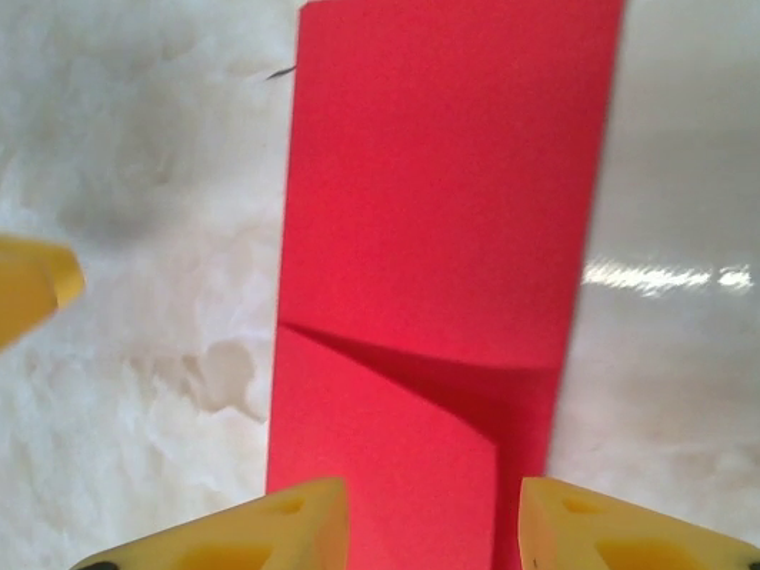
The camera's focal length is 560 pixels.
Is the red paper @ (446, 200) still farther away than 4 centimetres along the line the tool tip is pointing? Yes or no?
Yes.

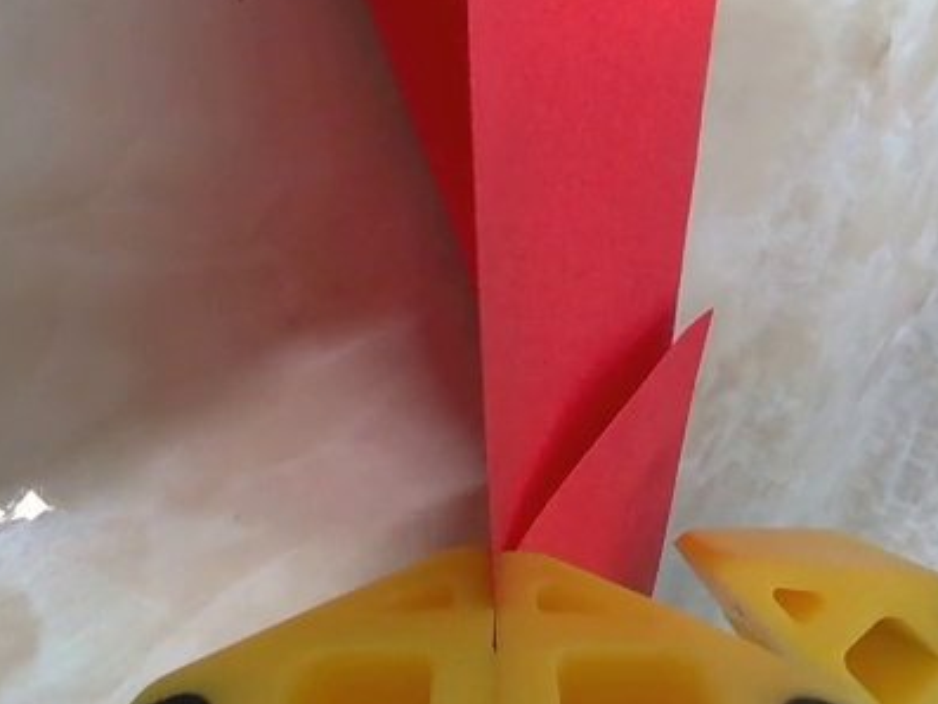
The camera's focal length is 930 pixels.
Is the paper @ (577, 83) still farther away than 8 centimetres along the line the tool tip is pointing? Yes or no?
No.

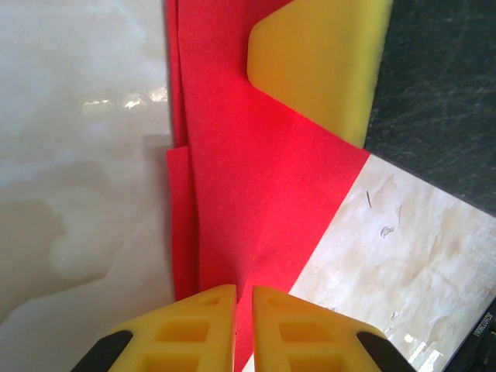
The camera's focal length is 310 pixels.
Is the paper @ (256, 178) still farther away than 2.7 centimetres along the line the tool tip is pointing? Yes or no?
No.

